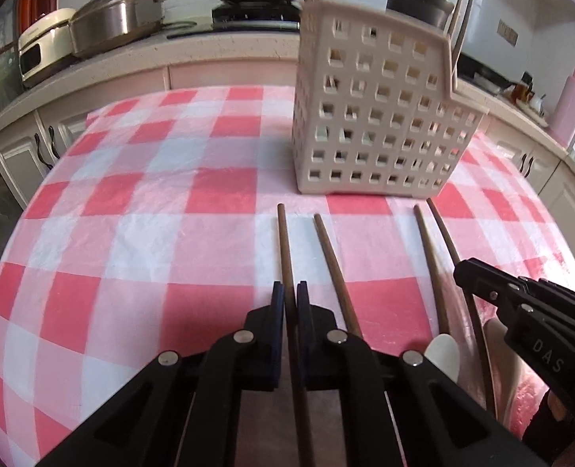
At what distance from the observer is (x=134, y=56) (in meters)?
0.265

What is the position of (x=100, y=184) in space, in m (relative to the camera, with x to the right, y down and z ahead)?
(-0.191, -0.049, 0.192)

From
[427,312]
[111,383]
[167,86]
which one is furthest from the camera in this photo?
[167,86]

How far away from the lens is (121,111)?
30.4cm

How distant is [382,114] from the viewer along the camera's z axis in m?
0.139

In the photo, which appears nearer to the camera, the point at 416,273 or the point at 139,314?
the point at 139,314

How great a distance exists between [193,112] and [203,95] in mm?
67

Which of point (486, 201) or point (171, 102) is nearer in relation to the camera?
point (486, 201)

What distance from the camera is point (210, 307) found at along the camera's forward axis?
0.134 m

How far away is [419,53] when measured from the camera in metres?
0.101

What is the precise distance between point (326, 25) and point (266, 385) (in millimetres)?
159

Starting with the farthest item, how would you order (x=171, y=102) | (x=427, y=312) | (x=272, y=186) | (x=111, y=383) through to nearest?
(x=171, y=102) → (x=272, y=186) → (x=427, y=312) → (x=111, y=383)

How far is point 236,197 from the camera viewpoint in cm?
19.1

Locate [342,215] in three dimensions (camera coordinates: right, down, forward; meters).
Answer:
(0.043, -0.014, 0.188)

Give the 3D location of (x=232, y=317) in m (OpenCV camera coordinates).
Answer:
(-0.032, 0.048, 0.132)

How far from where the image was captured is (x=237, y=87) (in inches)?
13.97

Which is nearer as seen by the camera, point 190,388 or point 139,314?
point 190,388

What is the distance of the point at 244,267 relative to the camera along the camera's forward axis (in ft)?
0.500

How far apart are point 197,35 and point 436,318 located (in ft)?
1.662

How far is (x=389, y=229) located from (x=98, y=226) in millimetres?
241

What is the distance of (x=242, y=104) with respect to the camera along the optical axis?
308 millimetres

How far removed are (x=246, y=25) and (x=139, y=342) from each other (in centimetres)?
60.6

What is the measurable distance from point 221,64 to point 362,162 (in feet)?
1.034
